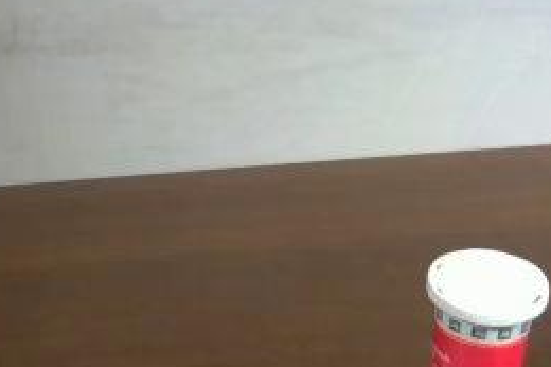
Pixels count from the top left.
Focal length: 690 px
If you had to point to where the white cap located at 486,285 isn't, would you point left or right of centre? Left.
In normalised coordinates running from -1 at the left edge to +1 at the right edge, is the white cap located at 486,285's horizontal coordinate negative or positive? Positive.
